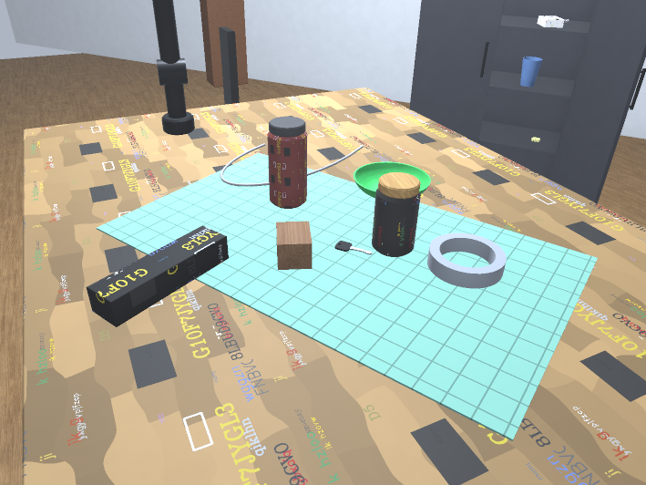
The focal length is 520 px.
Roughly how much farther back than the block at pixel [293, 245] is pixel [442, 201]? Round it. -> approx. 8 inches
How far does the camera sit from the jar at pixel [395, 214]? Round it. -> approx. 28 inches
Estimate the distance that separates the jar at pixel [395, 214] and the box at pixel [157, 275]. Round it. -> approx. 13 inches
What distance separates pixel [182, 262] from the camera? Round it. -> approx. 26 inches
How far does the box at pixel [157, 275] lie from the point of view of this shot? Round it. -> approx. 25 inches
Which one is closer up, pixel [386, 127] or pixel [519, 203]? -> pixel [519, 203]
